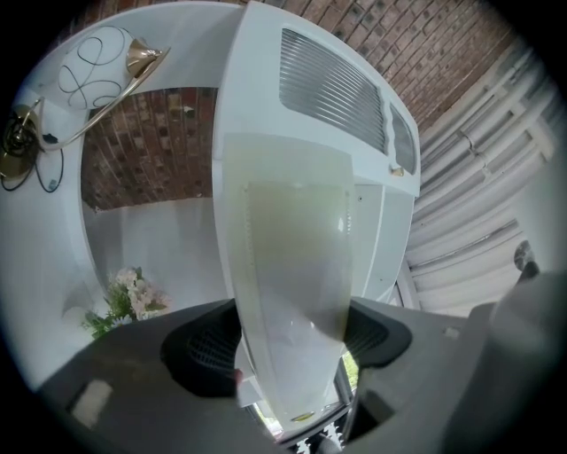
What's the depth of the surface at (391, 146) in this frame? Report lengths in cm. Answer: The camera is 20.9cm from the surface at (391, 146).
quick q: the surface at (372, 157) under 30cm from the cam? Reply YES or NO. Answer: YES
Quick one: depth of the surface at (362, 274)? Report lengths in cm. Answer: 30.9cm.
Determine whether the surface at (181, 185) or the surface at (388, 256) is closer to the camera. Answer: The closer one is the surface at (388, 256).
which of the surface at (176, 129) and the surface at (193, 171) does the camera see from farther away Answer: the surface at (193, 171)
